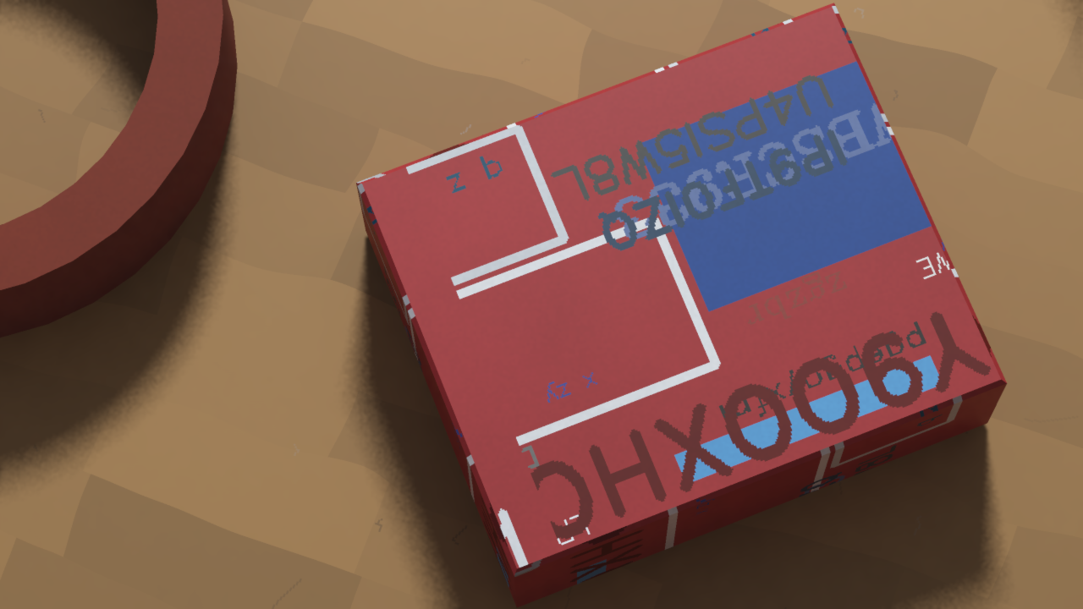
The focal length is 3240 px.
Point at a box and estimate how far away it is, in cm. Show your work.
Position in the image: (678, 303)
Edges: (432, 396), (925, 203)
Apparent size = √((925 − 432)² + (396 − 203)²) = 529 px
True size ≈ 8.6 cm
Distance = focal length × true size ÷ apparent size = 3240 × 8.6 ÷ 529 = 52.7 cm
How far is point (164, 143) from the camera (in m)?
0.535
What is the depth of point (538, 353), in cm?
52.1
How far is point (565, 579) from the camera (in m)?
0.530
